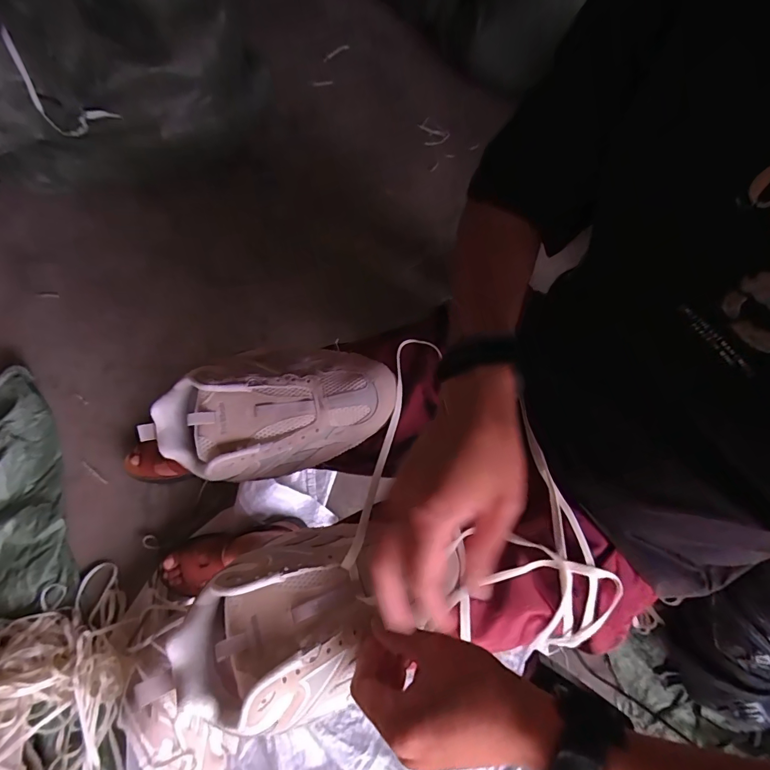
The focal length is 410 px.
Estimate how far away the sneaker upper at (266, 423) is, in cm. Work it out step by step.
Edges: (137, 428), (396, 397)
Physical size: about 28.1 cm
Size in the image = sqrt((396 - 137)^2 + (428 - 397)^2) = 261 px
Distance = focal length * physical size / size in the image = 410 * 28.1 / 261 = 44.1 cm
